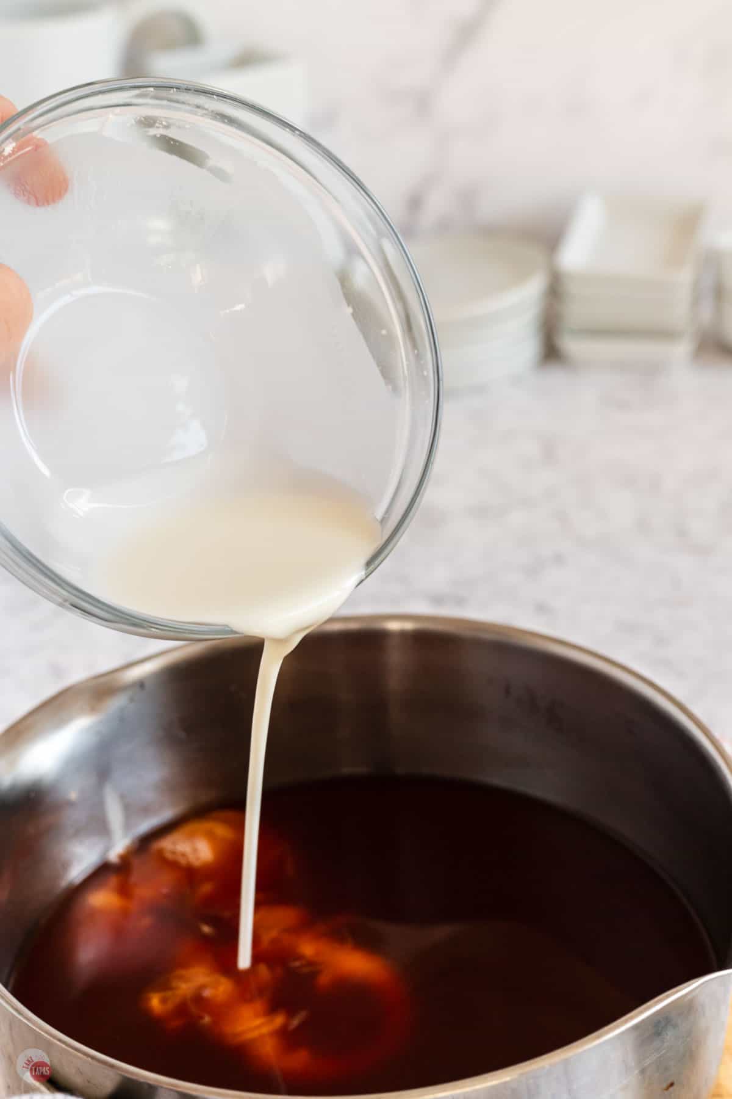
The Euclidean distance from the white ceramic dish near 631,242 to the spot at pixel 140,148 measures 61.1 centimeters.
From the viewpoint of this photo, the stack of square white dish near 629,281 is 123.6 centimeters away.
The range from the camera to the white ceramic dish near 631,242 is 130.8 centimeters.
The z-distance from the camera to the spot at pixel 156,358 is 76.1 centimeters.
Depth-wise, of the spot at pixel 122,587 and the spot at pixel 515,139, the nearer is the spot at pixel 122,587.
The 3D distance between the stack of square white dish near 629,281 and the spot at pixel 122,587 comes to 56.0 centimeters.
